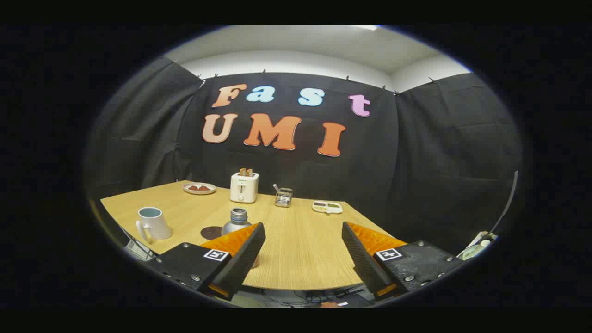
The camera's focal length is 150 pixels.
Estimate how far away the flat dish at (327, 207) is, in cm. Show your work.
Physical size ≈ 18.1 cm
Edge pixels: (311, 205), (343, 209)
Apparent size = sqrt((343 - 311)^2 + (209 - 205)^2) = 32 px
Distance from the camera = focal length * physical size / apparent size = 150 * 18.1 / 32 = 84.8 cm
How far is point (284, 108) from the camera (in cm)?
99.9
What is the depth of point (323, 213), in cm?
74.9
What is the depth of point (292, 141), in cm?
100.5
